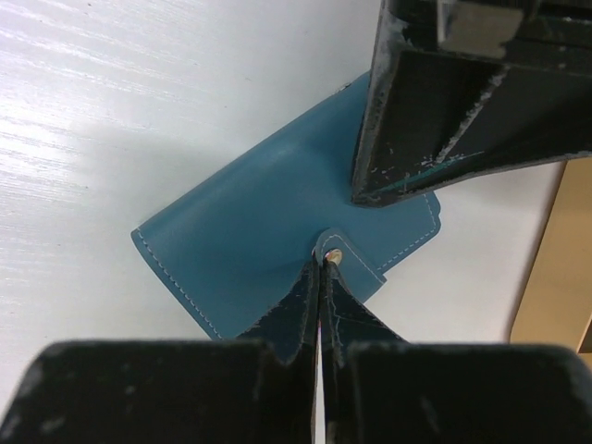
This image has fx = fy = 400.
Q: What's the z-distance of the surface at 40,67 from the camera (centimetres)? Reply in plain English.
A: Measured from the camera, the surface at 40,67 is 11.8 cm away.
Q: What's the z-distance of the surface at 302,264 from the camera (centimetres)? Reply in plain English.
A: Measured from the camera, the surface at 302,264 is 15.7 cm away.
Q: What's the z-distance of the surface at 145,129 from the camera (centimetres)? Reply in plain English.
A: Measured from the camera, the surface at 145,129 is 13.3 cm away.
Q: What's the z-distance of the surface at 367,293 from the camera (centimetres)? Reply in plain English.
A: Measured from the camera, the surface at 367,293 is 16.6 cm away.
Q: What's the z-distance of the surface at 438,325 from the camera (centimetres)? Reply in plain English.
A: Measured from the camera, the surface at 438,325 is 21.4 cm away.
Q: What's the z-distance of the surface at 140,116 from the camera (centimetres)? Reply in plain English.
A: Measured from the camera, the surface at 140,116 is 13.1 cm away.
